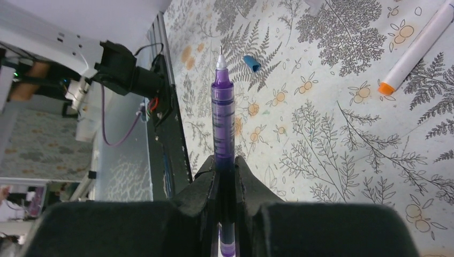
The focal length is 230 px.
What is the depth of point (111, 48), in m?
0.446
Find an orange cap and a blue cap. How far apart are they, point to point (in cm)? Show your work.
Orange cap: at (386, 89), depth ≈ 19.4 cm
Blue cap: at (254, 65), depth ≈ 32.5 cm
Difference across the image ≈ 11.3 cm
Depth difference = 32.5 - 19.4 = 13.1 cm
Total distance = √(difference across the image² + depth difference²) = √(11.3² + 13.1²) = 17.3 cm
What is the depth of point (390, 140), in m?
0.190
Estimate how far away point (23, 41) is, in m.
0.362
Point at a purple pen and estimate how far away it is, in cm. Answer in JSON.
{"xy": [222, 90], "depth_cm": 9.3}
